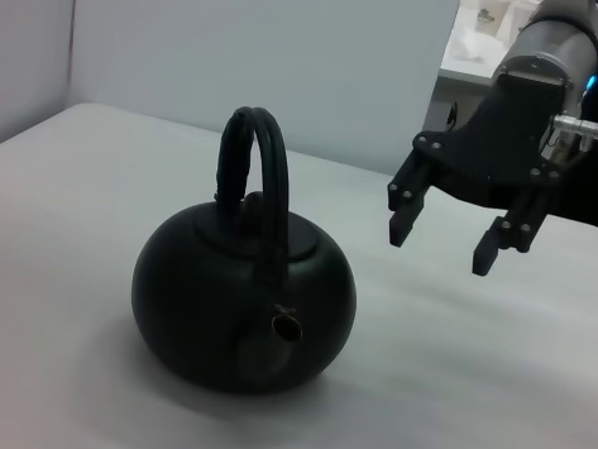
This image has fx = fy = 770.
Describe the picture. A round black kettle with a tall arched handle sits on a white table, with an open robot gripper to its right.
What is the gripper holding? Nothing, it is empty.
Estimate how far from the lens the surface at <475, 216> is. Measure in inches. Close to 30.7 in.
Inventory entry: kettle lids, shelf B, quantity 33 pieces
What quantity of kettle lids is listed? 33 pieces
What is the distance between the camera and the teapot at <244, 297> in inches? I'd estimate 15.9 in.
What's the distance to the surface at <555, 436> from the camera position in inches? It's 18.8 in away.
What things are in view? A black kettle, a robot arm with a two-fingered gripper, a white table and pale panels are in view.
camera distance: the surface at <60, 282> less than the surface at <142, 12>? yes
